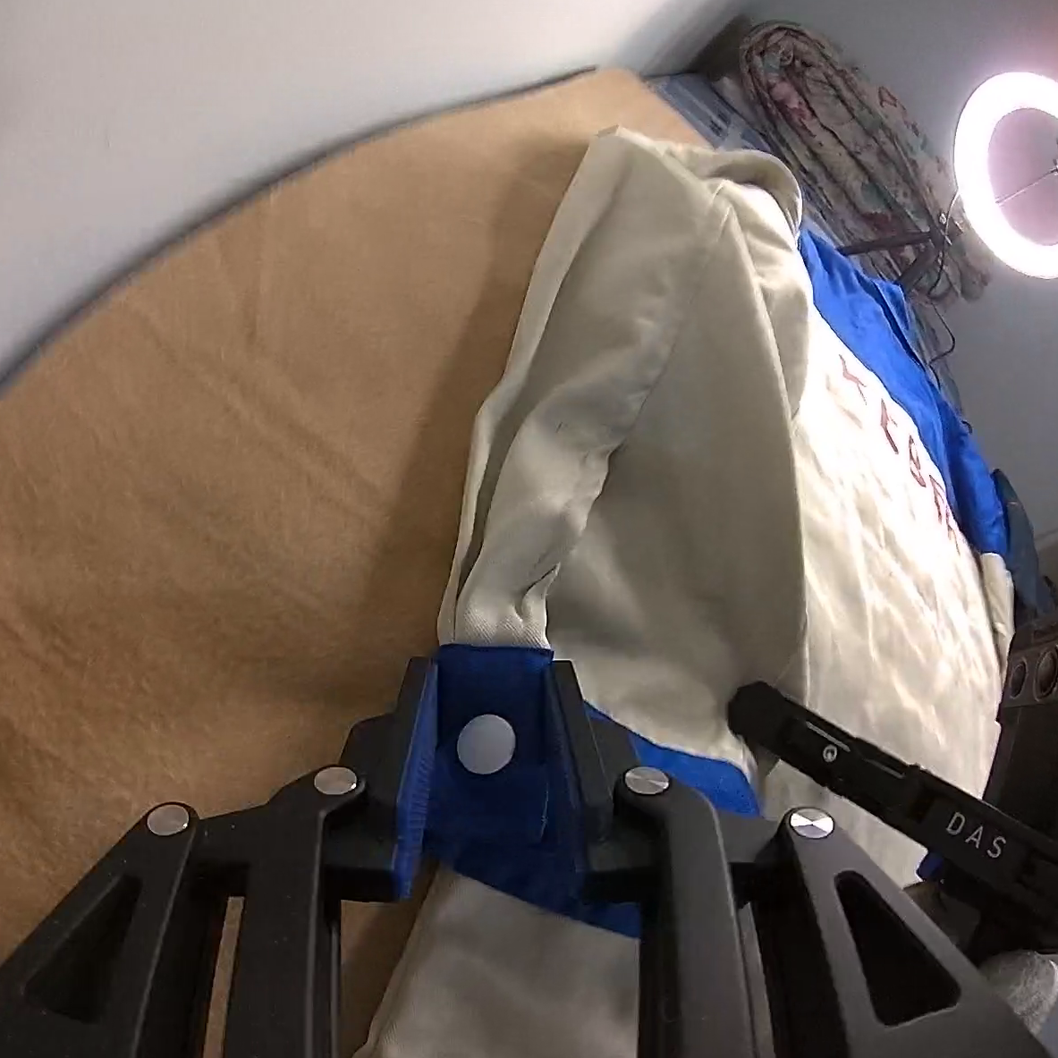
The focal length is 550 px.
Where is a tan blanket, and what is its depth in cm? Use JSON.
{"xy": [145, 527], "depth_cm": 10.2}
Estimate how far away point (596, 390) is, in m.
0.17
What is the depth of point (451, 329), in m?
0.16
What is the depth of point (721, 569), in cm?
17.9
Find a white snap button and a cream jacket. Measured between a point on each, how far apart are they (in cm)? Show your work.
White snap button: at (486, 743), depth ≈ 11.3 cm
Cream jacket: at (672, 473), depth ≈ 17.9 cm
Difference across the image ≈ 9.2 cm
Depth difference = 17.9 - 11.3 = 6.6 cm
Distance = √(difference across the image² + depth difference²) = √(9.2² + 6.6²) = 11.3 cm
